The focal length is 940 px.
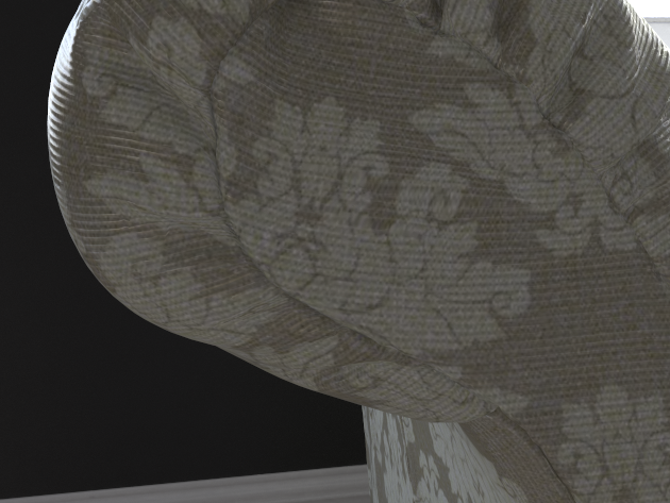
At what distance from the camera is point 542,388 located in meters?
0.37

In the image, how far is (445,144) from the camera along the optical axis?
36cm

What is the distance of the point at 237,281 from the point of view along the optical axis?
36 centimetres

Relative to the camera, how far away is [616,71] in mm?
373

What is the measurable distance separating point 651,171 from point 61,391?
5.72 feet

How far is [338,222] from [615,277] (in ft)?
0.37

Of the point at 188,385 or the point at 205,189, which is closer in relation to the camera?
the point at 205,189

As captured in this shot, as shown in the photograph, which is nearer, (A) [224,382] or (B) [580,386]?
(B) [580,386]

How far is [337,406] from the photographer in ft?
6.65

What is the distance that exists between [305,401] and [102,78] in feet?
5.61

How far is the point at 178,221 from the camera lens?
351 millimetres

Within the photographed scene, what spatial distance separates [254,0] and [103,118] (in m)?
0.07

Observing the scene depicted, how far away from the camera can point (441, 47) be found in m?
0.36

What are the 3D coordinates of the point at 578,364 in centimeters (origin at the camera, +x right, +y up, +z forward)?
(10, -4, 37)

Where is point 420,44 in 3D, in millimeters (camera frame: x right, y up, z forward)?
(33, 79, 361)

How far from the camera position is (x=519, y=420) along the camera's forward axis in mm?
369

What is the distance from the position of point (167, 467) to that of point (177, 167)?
5.65 feet

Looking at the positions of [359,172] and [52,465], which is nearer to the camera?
[359,172]

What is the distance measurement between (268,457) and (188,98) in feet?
5.68

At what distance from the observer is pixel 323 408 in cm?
202

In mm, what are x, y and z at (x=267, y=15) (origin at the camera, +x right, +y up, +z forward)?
(-24, 86, 348)
